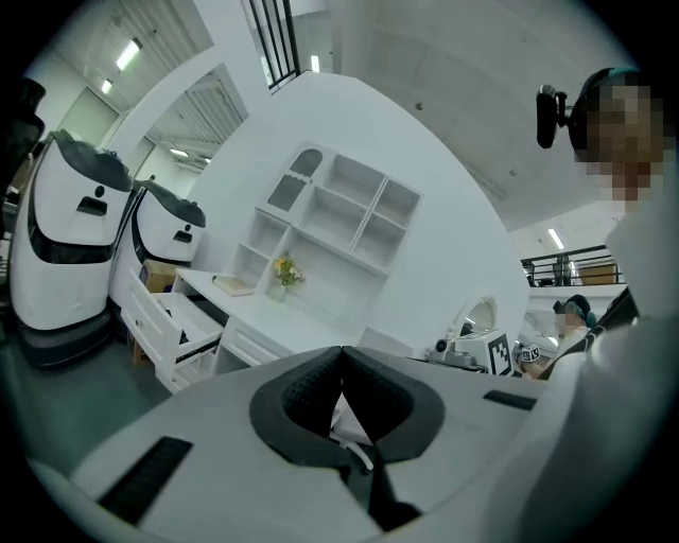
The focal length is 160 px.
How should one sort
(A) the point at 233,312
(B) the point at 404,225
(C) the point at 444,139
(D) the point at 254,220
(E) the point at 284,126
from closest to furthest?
(A) the point at 233,312 < (D) the point at 254,220 < (B) the point at 404,225 < (E) the point at 284,126 < (C) the point at 444,139

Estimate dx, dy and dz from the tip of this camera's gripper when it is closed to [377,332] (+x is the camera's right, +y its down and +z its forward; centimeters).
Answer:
(26.7, 40.4, 102.1)

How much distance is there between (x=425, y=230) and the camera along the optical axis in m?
1.285

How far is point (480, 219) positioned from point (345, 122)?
177.6 centimetres

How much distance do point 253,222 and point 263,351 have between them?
86.9 cm

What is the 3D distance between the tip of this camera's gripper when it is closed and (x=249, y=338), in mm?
658

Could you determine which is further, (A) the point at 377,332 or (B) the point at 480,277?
(B) the point at 480,277

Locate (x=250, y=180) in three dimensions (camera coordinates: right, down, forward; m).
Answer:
(-0.855, -0.868, 1.305)

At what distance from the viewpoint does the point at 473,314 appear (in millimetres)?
1259

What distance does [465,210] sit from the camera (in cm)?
132.6

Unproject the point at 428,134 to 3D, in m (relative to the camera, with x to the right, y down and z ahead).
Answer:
(1.042, -1.627, 1.412)

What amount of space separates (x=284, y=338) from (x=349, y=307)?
653 millimetres

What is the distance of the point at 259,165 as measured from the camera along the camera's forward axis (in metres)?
1.317

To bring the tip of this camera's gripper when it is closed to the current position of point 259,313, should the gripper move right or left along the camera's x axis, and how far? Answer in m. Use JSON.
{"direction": "left", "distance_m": 0.420}

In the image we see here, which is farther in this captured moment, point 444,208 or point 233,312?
point 444,208

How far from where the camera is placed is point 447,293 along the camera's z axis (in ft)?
4.102

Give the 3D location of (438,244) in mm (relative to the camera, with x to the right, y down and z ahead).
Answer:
(873, -236, 1280)

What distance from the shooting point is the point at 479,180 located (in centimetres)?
233.1

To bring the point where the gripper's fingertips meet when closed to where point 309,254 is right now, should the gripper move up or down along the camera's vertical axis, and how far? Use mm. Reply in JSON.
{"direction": "up", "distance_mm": 188}

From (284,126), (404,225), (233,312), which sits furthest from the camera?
(284,126)

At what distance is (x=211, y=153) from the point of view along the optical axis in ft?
9.122

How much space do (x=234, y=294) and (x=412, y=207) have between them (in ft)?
4.591

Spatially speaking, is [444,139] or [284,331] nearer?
[284,331]

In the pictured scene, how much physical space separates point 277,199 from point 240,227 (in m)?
0.534

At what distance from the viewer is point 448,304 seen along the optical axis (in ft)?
4.078

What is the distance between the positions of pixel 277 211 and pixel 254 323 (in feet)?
2.427

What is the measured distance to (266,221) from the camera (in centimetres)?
118.8
